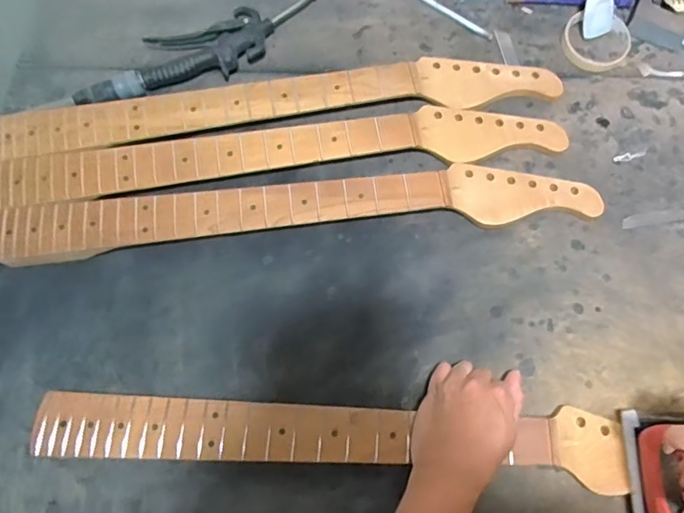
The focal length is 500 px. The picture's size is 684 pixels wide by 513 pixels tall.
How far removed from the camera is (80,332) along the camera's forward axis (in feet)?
1.755

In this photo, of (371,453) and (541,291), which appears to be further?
(541,291)

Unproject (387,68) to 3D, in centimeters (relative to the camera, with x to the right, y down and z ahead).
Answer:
(5.5, -22.1, 58.2)

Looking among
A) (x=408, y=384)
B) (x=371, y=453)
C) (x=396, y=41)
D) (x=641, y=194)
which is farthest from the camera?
(x=396, y=41)

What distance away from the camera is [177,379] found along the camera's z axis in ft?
1.690

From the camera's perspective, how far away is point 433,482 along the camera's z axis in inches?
15.48

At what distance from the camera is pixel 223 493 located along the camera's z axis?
46.8 centimetres

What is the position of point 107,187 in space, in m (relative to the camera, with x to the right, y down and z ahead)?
(-0.250, -0.074, 0.556)

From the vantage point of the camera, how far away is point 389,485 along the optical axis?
471mm

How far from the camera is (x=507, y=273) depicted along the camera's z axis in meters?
0.537

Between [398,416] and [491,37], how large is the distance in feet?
1.563

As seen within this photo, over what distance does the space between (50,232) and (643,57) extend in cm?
72.4

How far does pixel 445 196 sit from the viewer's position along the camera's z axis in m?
0.538

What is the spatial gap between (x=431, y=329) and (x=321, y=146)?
0.236 meters

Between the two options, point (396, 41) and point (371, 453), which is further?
point (396, 41)

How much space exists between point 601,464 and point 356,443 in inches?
9.39

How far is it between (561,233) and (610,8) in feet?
0.979

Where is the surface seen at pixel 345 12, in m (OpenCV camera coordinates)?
(0.006, -0.315, 0.644)

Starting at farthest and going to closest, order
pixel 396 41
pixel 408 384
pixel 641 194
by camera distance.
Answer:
1. pixel 396 41
2. pixel 641 194
3. pixel 408 384

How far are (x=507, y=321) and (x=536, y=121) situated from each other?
0.789ft

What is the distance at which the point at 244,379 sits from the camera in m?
0.510

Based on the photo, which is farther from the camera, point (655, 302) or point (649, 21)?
point (649, 21)

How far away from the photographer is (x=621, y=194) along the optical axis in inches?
22.06
